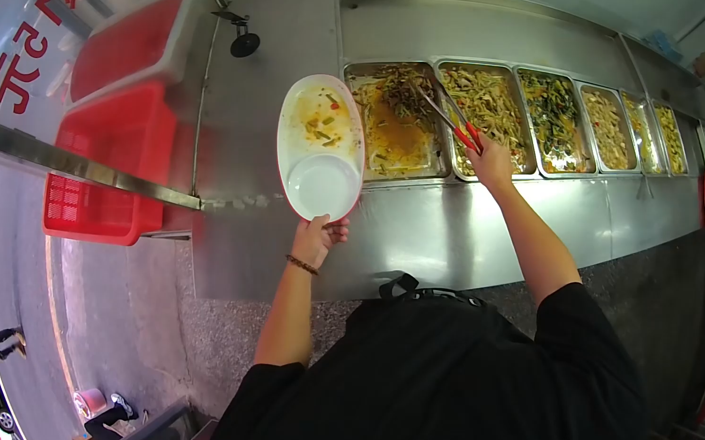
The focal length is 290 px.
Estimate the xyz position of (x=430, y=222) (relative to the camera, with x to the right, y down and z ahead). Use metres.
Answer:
(0.175, 0.007, 0.642)

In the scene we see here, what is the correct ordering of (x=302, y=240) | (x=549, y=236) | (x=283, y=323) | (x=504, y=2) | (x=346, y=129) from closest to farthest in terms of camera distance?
(x=549, y=236) < (x=283, y=323) < (x=302, y=240) < (x=346, y=129) < (x=504, y=2)

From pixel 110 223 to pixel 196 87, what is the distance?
0.500 meters

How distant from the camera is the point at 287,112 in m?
0.600

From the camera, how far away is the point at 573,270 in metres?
0.350

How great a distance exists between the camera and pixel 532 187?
2.085 ft

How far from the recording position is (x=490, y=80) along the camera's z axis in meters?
0.709

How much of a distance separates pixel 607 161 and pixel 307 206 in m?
0.947

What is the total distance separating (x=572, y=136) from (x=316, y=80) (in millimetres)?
777

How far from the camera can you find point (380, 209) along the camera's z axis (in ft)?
2.137

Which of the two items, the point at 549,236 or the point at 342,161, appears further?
the point at 342,161

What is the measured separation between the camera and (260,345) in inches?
17.49

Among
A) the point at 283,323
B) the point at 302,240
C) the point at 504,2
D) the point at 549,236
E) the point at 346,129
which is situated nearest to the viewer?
the point at 549,236

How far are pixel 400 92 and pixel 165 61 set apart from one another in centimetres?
63.4

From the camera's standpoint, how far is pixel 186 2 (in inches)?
23.24

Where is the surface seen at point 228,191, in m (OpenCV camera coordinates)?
(-0.308, -0.068, 0.672)

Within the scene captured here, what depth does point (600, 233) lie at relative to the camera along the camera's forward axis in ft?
2.037

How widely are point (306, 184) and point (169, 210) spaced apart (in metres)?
0.418

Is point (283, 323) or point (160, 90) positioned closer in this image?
point (283, 323)

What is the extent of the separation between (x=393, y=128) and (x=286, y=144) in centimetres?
28.4

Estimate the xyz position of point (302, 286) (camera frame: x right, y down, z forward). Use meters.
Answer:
(-0.089, 0.121, 0.512)

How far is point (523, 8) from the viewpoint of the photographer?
0.710m

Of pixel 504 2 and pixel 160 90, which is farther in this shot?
pixel 504 2
